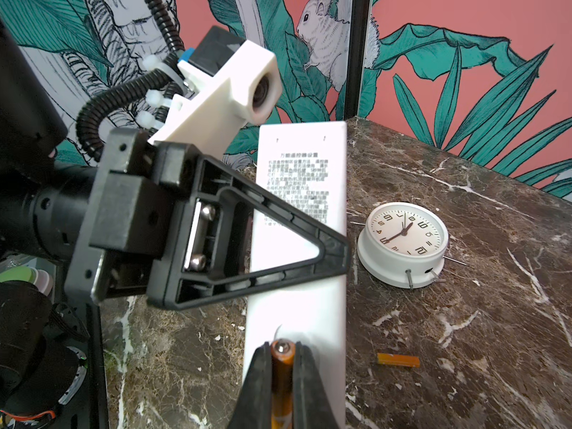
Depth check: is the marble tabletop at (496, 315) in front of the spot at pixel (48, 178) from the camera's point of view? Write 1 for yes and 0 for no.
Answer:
0
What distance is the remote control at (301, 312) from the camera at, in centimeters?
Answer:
11 centimeters
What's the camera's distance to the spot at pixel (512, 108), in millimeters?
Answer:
461 millimeters
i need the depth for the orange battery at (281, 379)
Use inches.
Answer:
3 inches
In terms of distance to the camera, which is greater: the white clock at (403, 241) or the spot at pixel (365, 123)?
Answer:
the spot at pixel (365, 123)
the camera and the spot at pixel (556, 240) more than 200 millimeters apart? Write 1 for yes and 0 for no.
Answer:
1
